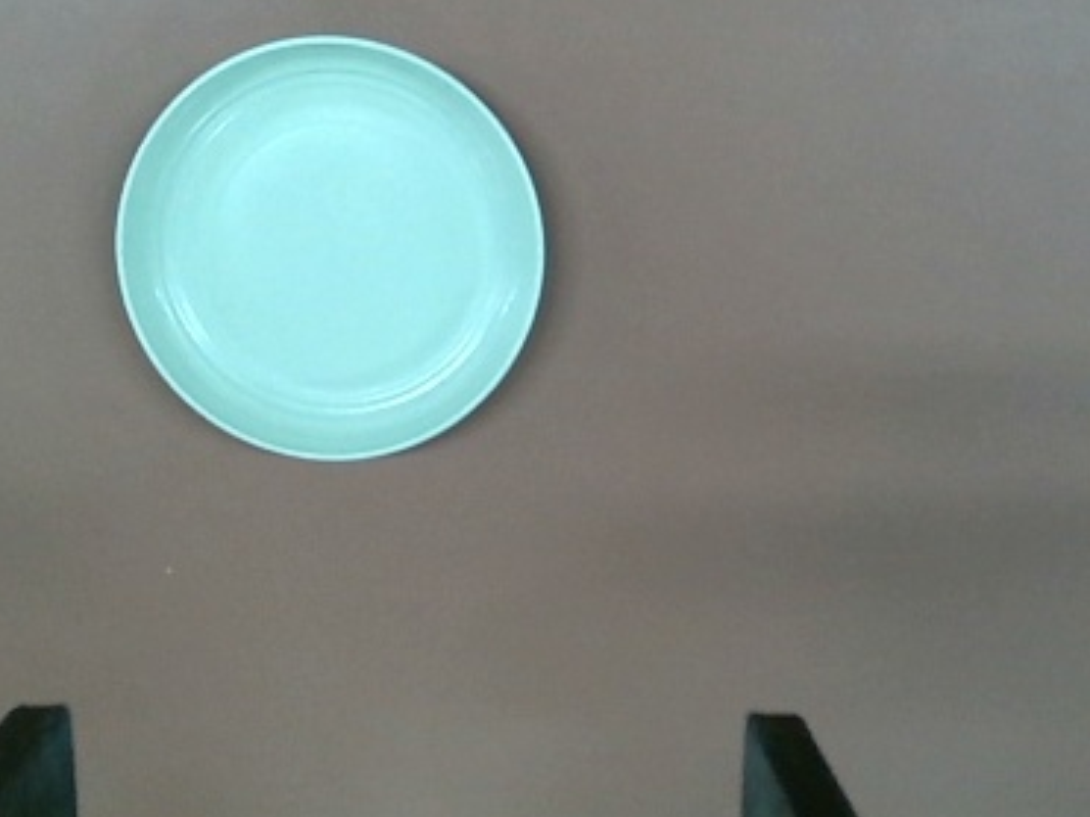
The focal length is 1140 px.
Find the true width of the blue plate near (327,224). 19.7 cm.
Please report the distance between the lens and the blue plate near (327,224). 54.8 cm.
